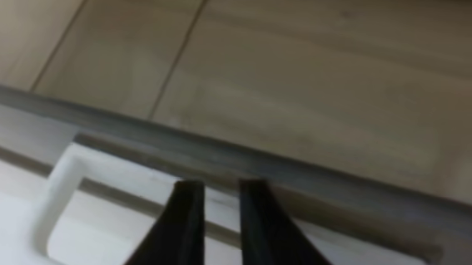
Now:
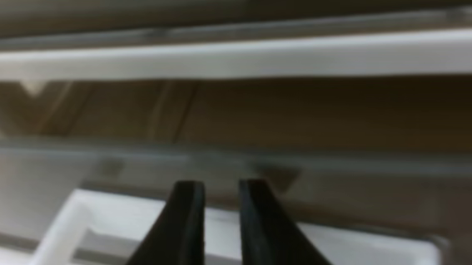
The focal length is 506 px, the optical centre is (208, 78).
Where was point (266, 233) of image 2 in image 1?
on the gripper
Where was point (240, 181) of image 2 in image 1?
on the gripper
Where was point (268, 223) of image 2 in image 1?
on the gripper
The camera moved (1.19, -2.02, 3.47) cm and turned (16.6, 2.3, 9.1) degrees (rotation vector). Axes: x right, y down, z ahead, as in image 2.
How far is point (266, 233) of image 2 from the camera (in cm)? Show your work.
In image 1: it moves with the camera, so can't triangulate
Estimated depth ≈ 9.1 cm
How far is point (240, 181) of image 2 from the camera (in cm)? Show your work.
In image 1: it moves with the camera, so can't triangulate
Estimated depth ≈ 11.4 cm
